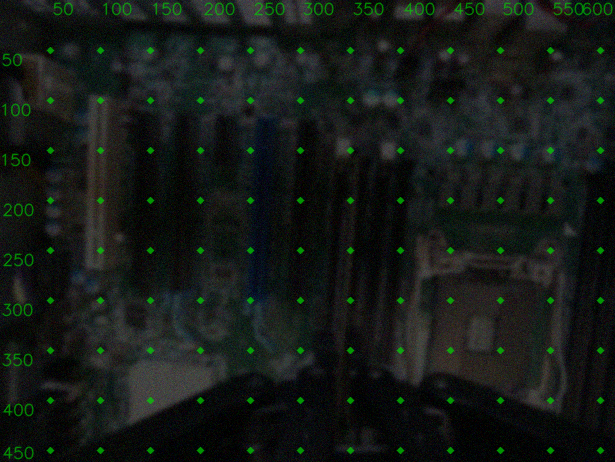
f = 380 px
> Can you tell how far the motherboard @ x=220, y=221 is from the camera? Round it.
20cm
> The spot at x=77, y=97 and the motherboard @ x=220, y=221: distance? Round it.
10cm
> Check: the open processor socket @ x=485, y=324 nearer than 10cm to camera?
nope
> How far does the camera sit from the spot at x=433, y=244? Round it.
19cm
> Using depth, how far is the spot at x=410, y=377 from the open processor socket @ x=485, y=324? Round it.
5cm
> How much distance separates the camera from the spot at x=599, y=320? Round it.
18cm
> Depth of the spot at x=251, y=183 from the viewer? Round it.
20cm
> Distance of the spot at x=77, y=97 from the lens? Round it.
20cm
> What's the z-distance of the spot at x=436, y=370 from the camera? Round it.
19cm
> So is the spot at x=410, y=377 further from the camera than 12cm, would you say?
yep
